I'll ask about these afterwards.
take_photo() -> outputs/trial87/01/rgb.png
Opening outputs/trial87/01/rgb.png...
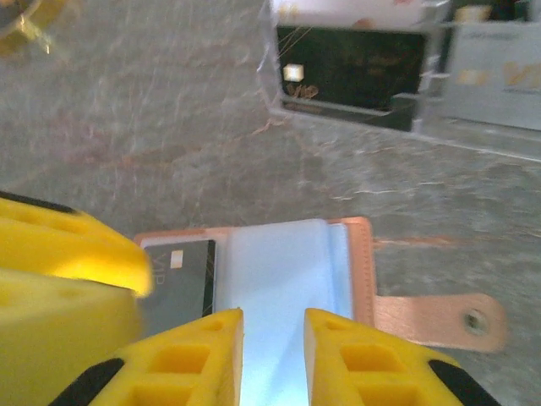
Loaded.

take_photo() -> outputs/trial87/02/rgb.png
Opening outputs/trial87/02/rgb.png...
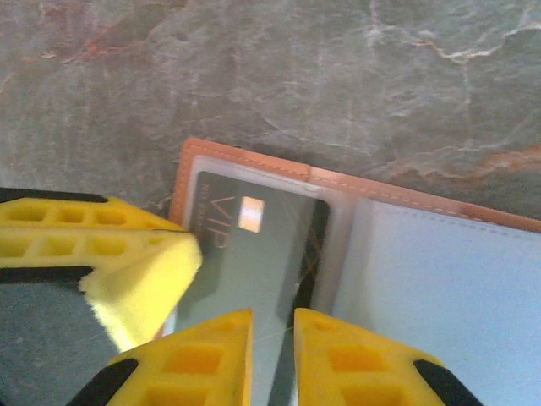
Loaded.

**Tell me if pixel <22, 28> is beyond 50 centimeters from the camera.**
nope

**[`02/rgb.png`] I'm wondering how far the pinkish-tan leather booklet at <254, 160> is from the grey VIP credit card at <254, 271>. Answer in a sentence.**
I'd say 4.0 centimeters.

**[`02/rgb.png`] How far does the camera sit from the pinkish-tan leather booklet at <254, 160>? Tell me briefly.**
About 12.1 centimeters.

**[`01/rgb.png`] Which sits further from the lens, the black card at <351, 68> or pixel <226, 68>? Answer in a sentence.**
Pixel <226, 68> is more distant.

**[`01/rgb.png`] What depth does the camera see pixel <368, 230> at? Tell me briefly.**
Roughly 17.9 centimeters.

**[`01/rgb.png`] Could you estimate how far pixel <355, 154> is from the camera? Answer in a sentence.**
It's 20.0 centimeters away.

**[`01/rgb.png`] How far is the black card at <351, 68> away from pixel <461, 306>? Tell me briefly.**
Looks like 13.4 centimeters.

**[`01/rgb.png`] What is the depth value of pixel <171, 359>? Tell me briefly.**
Estimated at 7.2 centimeters.

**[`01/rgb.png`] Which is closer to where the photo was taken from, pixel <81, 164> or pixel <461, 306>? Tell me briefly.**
Closer: pixel <461, 306>

